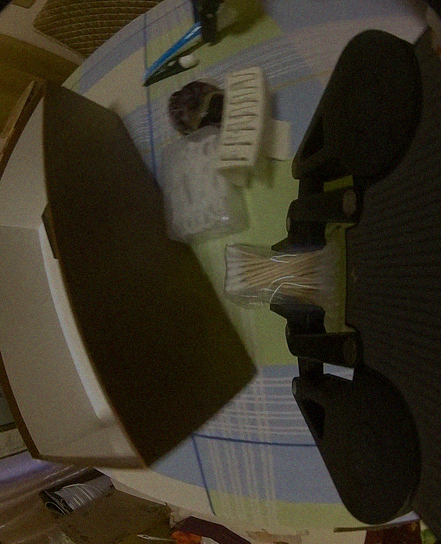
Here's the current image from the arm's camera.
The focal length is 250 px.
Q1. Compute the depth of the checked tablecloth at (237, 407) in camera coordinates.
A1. 7.3 inches

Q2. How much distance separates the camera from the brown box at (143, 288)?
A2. 5.2 inches

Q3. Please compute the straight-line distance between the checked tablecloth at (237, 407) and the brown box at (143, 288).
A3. 5.0 inches

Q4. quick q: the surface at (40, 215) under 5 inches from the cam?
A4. no

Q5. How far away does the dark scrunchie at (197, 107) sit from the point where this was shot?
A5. 6.5 inches

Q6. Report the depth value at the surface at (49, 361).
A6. 10.5 inches

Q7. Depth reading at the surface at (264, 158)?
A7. 5.7 inches

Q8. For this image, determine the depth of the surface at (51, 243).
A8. 9.6 inches

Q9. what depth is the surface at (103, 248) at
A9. 4.8 inches

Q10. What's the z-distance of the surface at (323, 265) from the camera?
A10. 4.9 inches

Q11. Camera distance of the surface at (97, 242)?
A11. 4.8 inches

